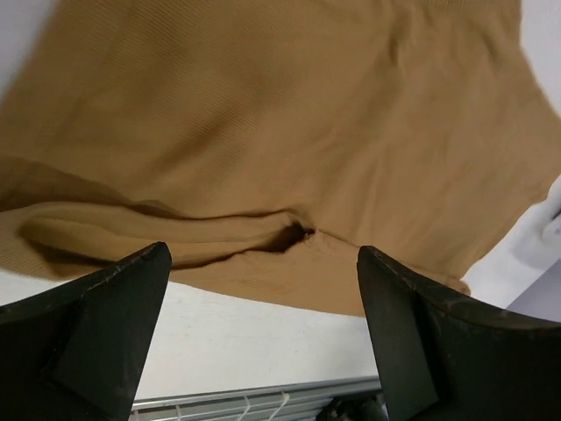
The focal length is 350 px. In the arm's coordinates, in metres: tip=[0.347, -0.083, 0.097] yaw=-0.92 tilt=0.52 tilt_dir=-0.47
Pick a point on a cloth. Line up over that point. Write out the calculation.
Cloth: pixel (267, 138)
Where the gripper would land: (207, 172)
Gap right in the image ≈ 0.039 m
Gap up in the image ≈ 0.013 m
Image right, in the arm's axes = (cos(yaw), sin(yaw)) = (cos(-0.92), sin(-0.92)) = (0.606, -0.796)
Image up, in the arm's axes = (-sin(yaw), cos(yaw)) = (0.796, 0.606)
Move = gap right × image right + gap up × image up = 0.039 × (0.606, -0.796) + 0.013 × (0.796, 0.606) = (0.034, -0.023) m
New position = tip + move = (0.347, -0.083) + (0.034, -0.023) = (0.381, -0.106) m
Distance to move = √(0.034² + (-0.023)²) = 0.041 m
Lined up before moving (within 0.02 m)? 0.041 ≥ 0.02, so no
